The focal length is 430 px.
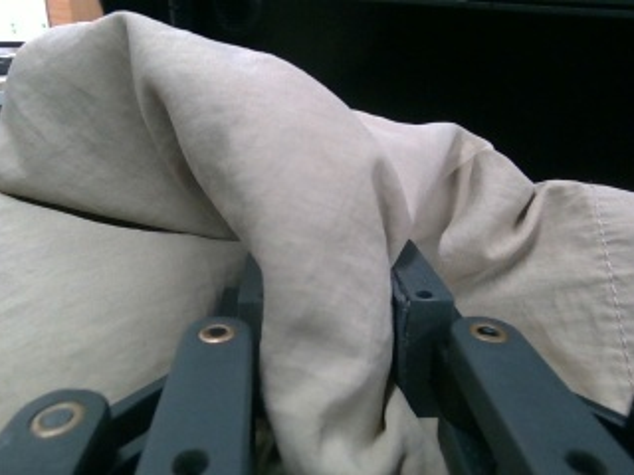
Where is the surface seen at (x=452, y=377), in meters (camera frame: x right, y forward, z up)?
(0.023, 0.075, -0.024)

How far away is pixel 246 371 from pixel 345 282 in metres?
0.02

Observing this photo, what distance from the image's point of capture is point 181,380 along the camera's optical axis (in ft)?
0.20

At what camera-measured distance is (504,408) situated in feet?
0.19

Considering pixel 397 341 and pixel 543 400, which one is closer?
pixel 543 400

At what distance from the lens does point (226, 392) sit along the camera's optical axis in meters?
0.06

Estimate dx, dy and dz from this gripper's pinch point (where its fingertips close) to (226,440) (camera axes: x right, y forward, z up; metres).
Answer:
(-0.013, -0.062, -0.017)

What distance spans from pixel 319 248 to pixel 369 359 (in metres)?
0.02

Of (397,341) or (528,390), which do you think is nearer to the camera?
(528,390)

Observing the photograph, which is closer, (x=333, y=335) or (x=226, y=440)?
(x=226, y=440)

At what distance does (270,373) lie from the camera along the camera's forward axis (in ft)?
0.24

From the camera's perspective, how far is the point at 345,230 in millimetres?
79

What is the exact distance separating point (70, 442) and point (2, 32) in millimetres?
1960

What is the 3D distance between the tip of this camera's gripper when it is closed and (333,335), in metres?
0.04

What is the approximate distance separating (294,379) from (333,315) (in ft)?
0.04

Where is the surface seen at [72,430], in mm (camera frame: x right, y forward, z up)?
(-32, 53, -25)

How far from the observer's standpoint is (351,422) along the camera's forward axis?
0.07 m

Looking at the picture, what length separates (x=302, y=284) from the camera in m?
0.07

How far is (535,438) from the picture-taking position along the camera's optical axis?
5.4 centimetres

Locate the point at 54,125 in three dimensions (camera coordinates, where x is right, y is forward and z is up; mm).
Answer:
(-72, 113, 31)

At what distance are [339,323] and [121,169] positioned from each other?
79mm

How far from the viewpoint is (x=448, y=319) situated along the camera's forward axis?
0.262ft
